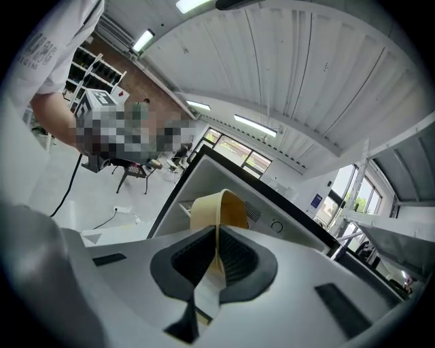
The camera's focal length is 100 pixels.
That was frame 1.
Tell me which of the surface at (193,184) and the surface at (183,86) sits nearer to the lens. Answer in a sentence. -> I'd say the surface at (193,184).
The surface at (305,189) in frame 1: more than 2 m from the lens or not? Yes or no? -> Yes
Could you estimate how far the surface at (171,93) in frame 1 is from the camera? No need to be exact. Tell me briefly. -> Estimated at 3.2 m.
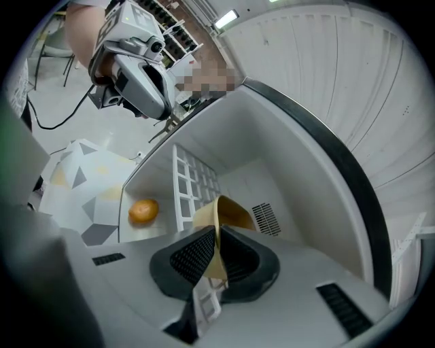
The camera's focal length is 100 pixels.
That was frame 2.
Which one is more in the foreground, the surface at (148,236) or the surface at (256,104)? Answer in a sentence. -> That would be the surface at (256,104).
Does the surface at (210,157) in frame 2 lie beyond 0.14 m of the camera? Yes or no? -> Yes
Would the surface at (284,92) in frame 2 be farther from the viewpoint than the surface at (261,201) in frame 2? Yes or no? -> Yes
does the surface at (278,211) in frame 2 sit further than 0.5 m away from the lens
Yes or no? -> No
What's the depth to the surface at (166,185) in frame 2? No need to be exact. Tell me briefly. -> 0.3 m, roughly.
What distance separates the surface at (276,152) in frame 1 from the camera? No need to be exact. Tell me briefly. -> 3.4 m, roughly.
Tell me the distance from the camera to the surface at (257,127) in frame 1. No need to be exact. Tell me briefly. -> Estimated at 2.3 m.
